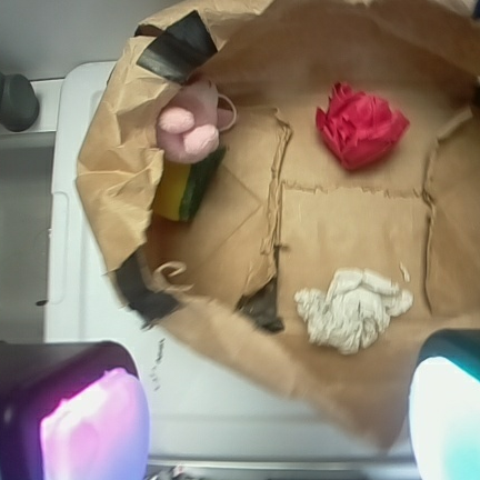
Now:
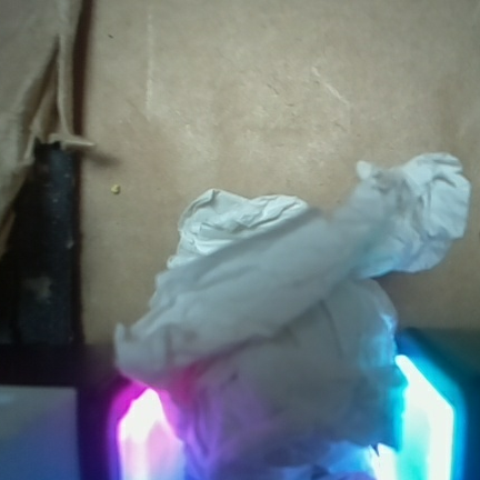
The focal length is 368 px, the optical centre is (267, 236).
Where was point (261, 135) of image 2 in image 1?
[332, 240]
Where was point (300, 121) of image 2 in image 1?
[343, 236]
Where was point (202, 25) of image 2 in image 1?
[313, 209]
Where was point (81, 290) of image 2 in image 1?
[278, 289]
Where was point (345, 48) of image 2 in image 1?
[354, 214]
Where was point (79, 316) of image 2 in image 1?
[277, 298]
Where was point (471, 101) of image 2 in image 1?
[392, 227]
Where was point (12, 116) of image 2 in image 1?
[269, 238]
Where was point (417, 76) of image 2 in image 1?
[376, 221]
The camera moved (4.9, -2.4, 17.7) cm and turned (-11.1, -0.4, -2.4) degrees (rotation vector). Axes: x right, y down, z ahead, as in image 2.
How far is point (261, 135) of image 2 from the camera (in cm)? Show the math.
Same point in image 1: (332, 240)
Lens distortion: small
With the camera's turn undone = (332, 240) rotated by (11.1, 0.4, 2.4) degrees = (337, 171)
Parallax in x = 337 - 261 = 76 px
Pixels from centre = 337 - 267 = 70 px
Depth = (focal length · move right - pixels from centre · move ahead) / parallax = (368 · 4.9 - 70 · 17.7) / 76 = (1803.2 - 1239) / 76 = 564.2 / 76 = 7.4 cm
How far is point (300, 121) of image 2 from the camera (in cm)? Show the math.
Same point in image 1: (343, 236)
Lens distortion: small
With the camera's turn undone = (343, 236) rotated by (11.1, 0.4, 2.4) degrees = (349, 167)
Parallax in x = 349 - 300 = 49 px
Pixels from centre = 349 - 267 = 82 px
Depth = (focal length · move right - pixels from centre · move ahead) / parallax = (368 · 4.9 - 82 · 17.7) / 49 = (1803.2 - 1451.4) / 49 = 351.8 / 49 = 7.2 cm
